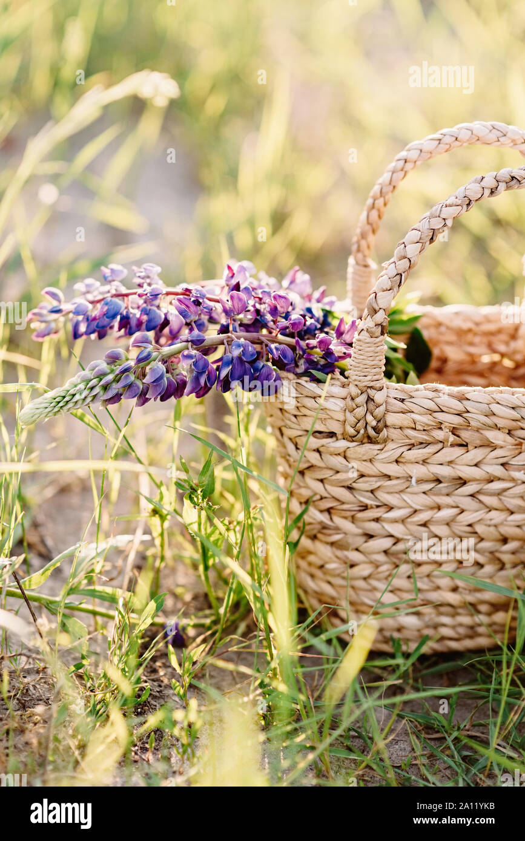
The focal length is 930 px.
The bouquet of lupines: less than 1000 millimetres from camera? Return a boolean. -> true
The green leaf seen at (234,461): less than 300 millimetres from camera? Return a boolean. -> false
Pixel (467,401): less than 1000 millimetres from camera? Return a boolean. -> true
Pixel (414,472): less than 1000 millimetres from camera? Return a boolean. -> true
